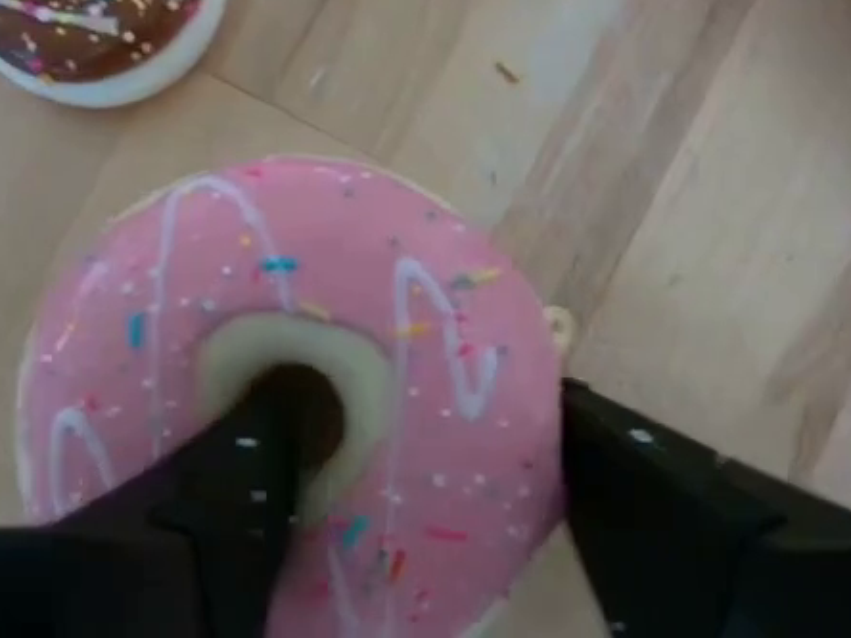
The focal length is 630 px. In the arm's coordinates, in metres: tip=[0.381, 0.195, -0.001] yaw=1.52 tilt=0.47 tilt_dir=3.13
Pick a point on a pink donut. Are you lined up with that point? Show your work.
Pink donut: pixel (301, 389)
Spot straight below the gripper: (421, 401)
Error right in the image ≈ -0.019 m
Error up in the image ≈ 0.003 m
Image right, in the arm's axes = (cos(yaw), sin(yaw)) = (cos(1.52), sin(1.52)) = (0.051, 0.999)
Image up, in the arm's axes = (-sin(yaw), cos(yaw)) = (-0.999, 0.051)
Move = error right · image right + error up · image up = -0.019 · (0.051, 0.999) + 0.003 · (-0.999, 0.051) = (-0.004, -0.019) m
New position = tip + move = (0.381, 0.195) + (-0.004, -0.019) = (0.377, 0.176) m
Length of the move = √((-0.004)² + (-0.019)²) = 0.019 m
Lined up (within 0.02 m)? 0.019 < 0.02, so yes
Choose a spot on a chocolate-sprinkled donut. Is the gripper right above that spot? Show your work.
Chocolate-sprinkled donut: pixel (91, 4)
Spot straight below the gripper: (421, 401)
Error right in the image ≈ -0.053 m
Error up in the image ≈ 0.063 m
Image right, in the arm's axes = (cos(yaw), sin(yaw)) = (cos(1.52), sin(1.52)) = (0.051, 0.999)
Image up, in the arm's axes = (-sin(yaw), cos(yaw)) = (-0.999, 0.051)
Move = error right · image right + error up · image up = -0.053 · (0.051, 0.999) + 0.063 · (-0.999, 0.051) = (-0.066, -0.050) m
New position = tip + move = (0.381, 0.195) + (-0.066, -0.050) = (0.315, 0.145) m
Length of the move = √((-0.066)² + (-0.050)²) = 0.083 m
Lined up (within 0.02 m)? 0.083 ≥ 0.02, so no
